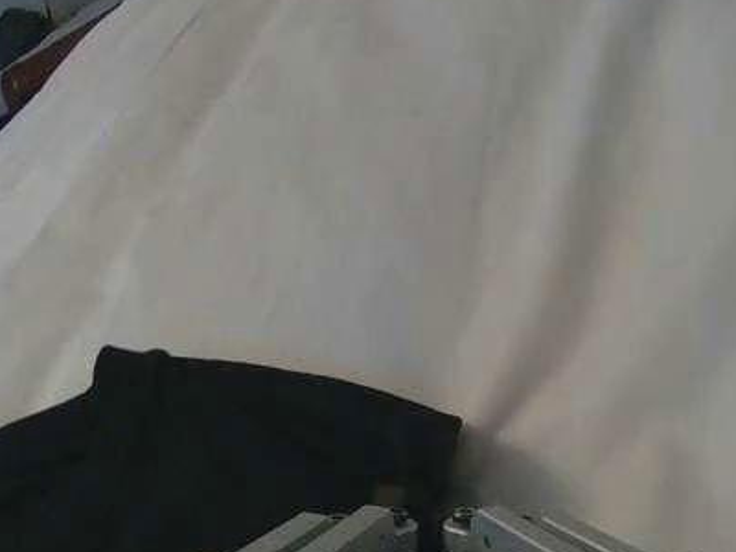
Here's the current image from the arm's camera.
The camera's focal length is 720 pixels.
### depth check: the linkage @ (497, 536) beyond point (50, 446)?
no

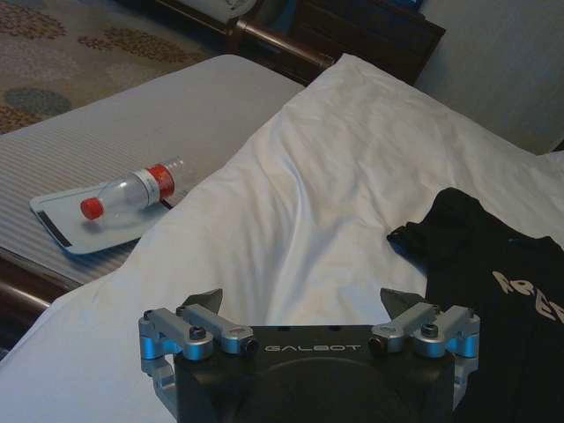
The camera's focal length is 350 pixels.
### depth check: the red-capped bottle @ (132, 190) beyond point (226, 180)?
yes

